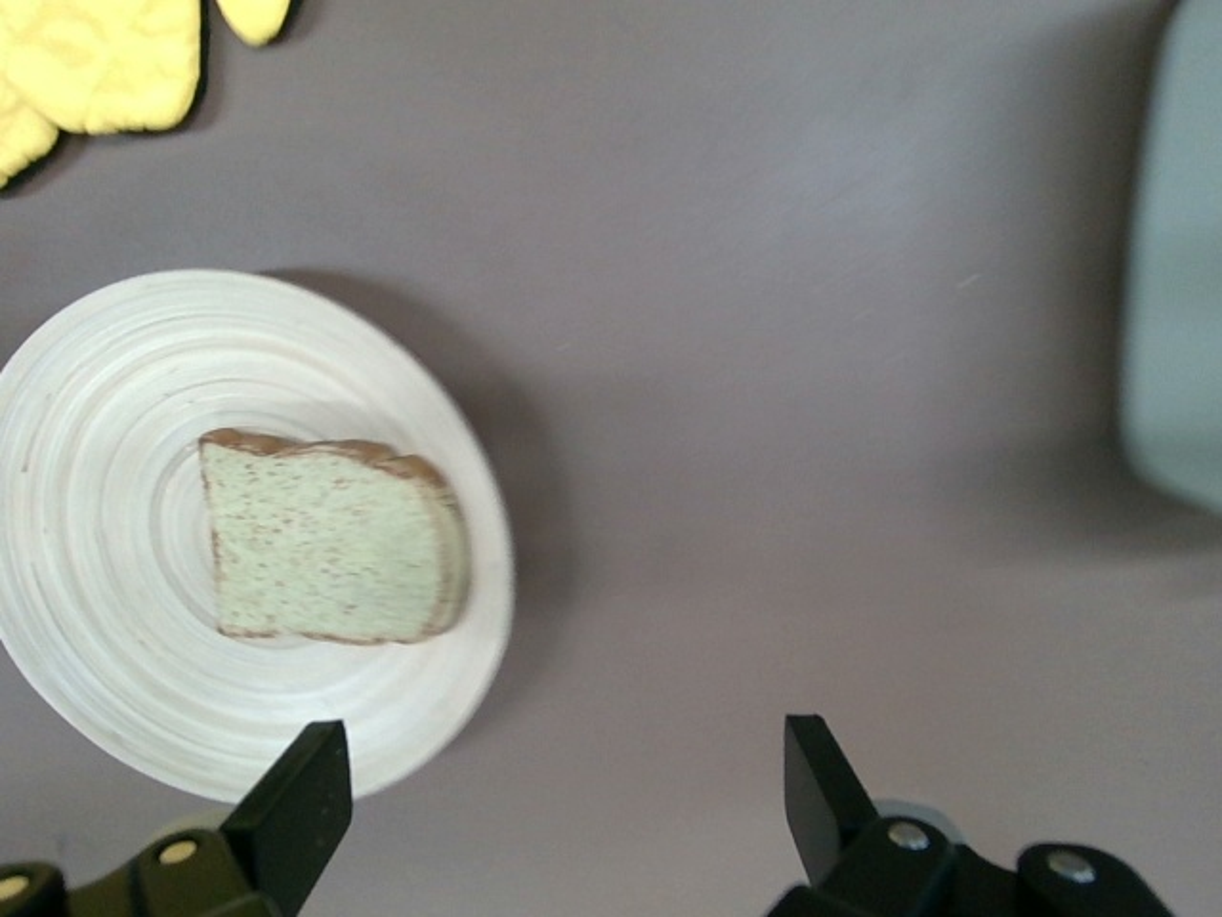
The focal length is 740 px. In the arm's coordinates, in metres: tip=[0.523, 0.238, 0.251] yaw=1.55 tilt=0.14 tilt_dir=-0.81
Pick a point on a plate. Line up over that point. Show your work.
Plate: pixel (98, 572)
Where the gripper would land: (637, 474)
Offset right in the image ≈ -0.307 m
Offset up in the image ≈ -0.055 m
Image right, in the arm's axes = (cos(yaw), sin(yaw)) = (cos(1.55), sin(1.55)) = (0.021, 1.000)
Image up, in the arm's axes = (-sin(yaw), cos(yaw)) = (-1.000, 0.021)
Move = offset right × image right + offset up × image up = -0.307 × (0.021, 1.000) + (-0.055) × (-1.000, 0.021) = (0.049, -0.308) m
Target = tip + move = (0.523, 0.238) + (0.049, -0.308) = (0.572, -0.070) m
Length of the move = √(0.049² + (-0.308)²) = 0.312 m
Lined up before the move (within 0.02 m)? 0.312 ≥ 0.02, so no
